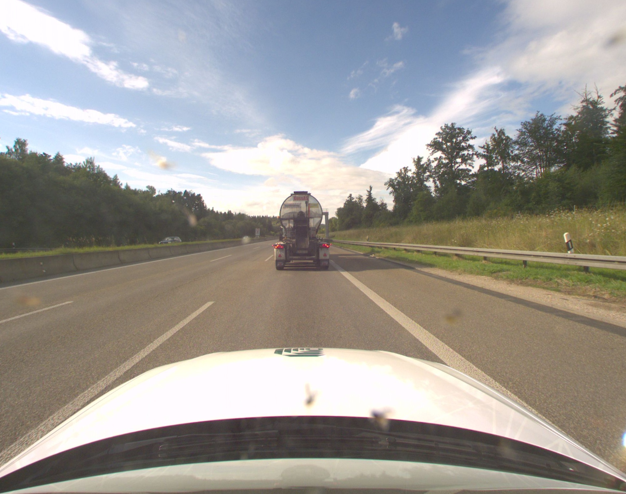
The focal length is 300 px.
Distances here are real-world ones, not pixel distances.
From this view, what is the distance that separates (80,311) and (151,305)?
1329 millimetres

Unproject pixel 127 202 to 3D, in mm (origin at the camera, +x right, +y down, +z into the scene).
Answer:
(-35833, -8468, 54996)

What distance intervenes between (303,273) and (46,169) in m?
45.3

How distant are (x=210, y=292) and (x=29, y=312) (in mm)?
3789

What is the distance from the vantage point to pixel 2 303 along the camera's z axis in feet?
21.9

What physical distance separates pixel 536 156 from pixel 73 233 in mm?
93583

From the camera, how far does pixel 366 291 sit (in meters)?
8.28

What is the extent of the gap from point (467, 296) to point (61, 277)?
1402cm

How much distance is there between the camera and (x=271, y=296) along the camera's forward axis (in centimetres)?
754

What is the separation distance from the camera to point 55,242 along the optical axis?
37.3 m

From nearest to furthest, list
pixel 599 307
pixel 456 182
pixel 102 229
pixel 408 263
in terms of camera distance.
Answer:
pixel 599 307 < pixel 408 263 < pixel 102 229 < pixel 456 182

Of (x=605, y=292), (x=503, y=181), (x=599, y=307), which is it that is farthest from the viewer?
(x=503, y=181)

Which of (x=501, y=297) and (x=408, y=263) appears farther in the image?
(x=408, y=263)

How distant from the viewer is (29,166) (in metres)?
34.6

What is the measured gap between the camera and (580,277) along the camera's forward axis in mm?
8234

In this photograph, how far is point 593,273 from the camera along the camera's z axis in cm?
846

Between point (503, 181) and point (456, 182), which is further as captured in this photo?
point (456, 182)

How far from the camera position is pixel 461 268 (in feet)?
39.9

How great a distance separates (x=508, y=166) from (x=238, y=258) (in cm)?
6931

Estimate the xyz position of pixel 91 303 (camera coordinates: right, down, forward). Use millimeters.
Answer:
(-5187, 1313, 6717)

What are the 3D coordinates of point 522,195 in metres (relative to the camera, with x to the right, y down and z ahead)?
(30.67, -7.55, 45.75)

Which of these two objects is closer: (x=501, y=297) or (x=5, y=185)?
(x=501, y=297)

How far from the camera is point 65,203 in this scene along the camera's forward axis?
1585 inches
